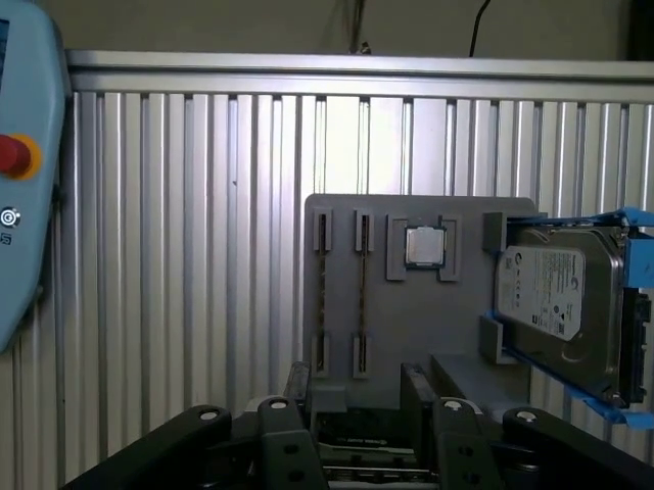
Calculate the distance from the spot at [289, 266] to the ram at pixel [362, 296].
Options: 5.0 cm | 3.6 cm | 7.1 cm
7.1 cm
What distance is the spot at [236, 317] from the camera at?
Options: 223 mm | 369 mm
369 mm
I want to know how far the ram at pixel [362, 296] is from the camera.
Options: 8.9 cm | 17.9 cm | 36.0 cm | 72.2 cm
36.0 cm
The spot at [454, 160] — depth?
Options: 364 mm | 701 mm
364 mm
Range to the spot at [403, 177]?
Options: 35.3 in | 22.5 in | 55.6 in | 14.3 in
14.3 in
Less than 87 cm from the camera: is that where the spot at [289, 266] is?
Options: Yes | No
Yes
